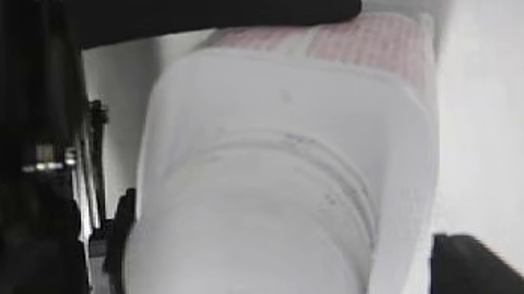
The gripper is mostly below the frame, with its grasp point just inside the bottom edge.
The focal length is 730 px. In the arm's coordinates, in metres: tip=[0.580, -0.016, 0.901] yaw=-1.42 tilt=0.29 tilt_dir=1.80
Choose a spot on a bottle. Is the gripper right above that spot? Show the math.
Bottle: at (374, 104)
Spot straight below the gripper: (248, 291)
Offset right in the image ≈ 0.015 m
Offset up in the image ≈ 0.025 m
Image right, in the arm's axes = (cos(yaw), sin(yaw)) = (cos(-1.42), sin(-1.42)) = (0.150, -0.989)
Image up, in the arm's axes = (-sin(yaw), cos(yaw)) = (0.989, 0.150)
Move = offset right × image right + offset up × image up = 0.015 × (0.150, -0.989) + 0.025 × (0.989, 0.150) = (0.027, -0.011) m
New position = tip + move = (0.580, -0.016) + (0.027, -0.011) = (0.607, -0.027) m
Length of the move = √(0.027² + (-0.011)²) = 0.029 m
Lined up (within 0.02 m)? 0.029 ≥ 0.02, so no
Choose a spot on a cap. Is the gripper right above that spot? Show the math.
Cap: at (243, 276)
Spot straight below the gripper: (248, 291)
Offset right in the image ≈ 0.001 m
Offset up in the image ≈ 0.009 m
Image right, in the arm's axes = (cos(yaw), sin(yaw)) = (cos(-1.42), sin(-1.42)) = (0.150, -0.989)
Image up, in the arm's axes = (-sin(yaw), cos(yaw)) = (0.989, 0.150)
Move = offset right × image right + offset up × image up = 0.001 × (0.150, -0.989) + 0.009 × (0.989, 0.150) = (0.009, 0.000) m
New position = tip + move = (0.580, -0.016) + (0.009, 0.000) = (0.589, -0.016) m
Length of the move = √(0.009² + 0.000²) = 0.009 m
Lined up (within 0.02 m)? 0.009 < 0.02, so yes
